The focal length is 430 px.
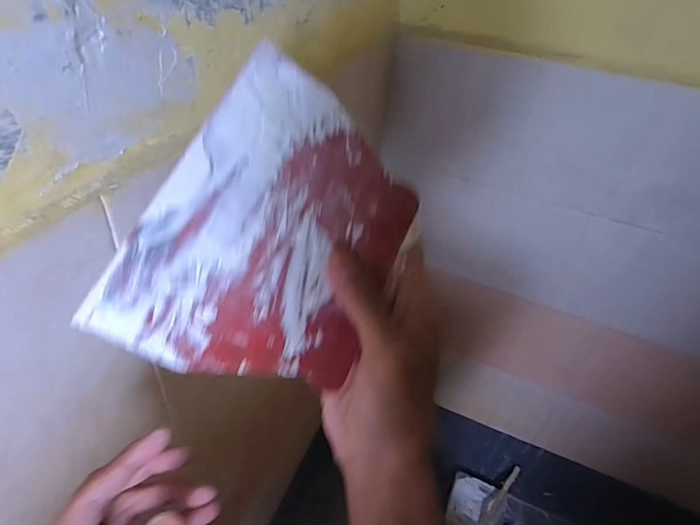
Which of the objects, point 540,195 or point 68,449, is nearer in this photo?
point 68,449

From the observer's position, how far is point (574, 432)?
1.269 meters

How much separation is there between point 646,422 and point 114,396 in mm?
1345

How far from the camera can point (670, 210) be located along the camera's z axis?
0.786m

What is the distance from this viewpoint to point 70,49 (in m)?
0.246

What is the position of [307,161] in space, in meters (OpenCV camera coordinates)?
(-0.024, -0.058, 0.244)

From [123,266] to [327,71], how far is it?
439mm

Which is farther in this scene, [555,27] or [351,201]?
[555,27]

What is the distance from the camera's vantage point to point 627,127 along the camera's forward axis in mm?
817

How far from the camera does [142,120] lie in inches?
12.31

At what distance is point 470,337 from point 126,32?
1.210 metres

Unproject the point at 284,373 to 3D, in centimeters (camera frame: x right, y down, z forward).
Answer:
(-3.4, 5.8, 22.4)

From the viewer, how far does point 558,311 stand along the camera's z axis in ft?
3.703

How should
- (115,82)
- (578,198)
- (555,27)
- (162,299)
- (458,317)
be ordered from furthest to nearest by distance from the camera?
(458,317) → (578,198) → (555,27) → (115,82) → (162,299)

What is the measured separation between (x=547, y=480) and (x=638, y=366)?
56.9 cm

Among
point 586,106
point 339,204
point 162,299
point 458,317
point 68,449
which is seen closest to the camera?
point 162,299

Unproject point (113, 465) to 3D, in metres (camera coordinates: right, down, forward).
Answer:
(-0.132, 0.113, 0.237)

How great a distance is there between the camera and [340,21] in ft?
1.814

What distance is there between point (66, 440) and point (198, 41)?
33.0 centimetres

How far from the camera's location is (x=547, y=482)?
1.398m

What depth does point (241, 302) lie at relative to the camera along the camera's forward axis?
21.6cm

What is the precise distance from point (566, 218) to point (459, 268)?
0.324 m

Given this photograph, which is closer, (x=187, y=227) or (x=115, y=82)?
(x=187, y=227)
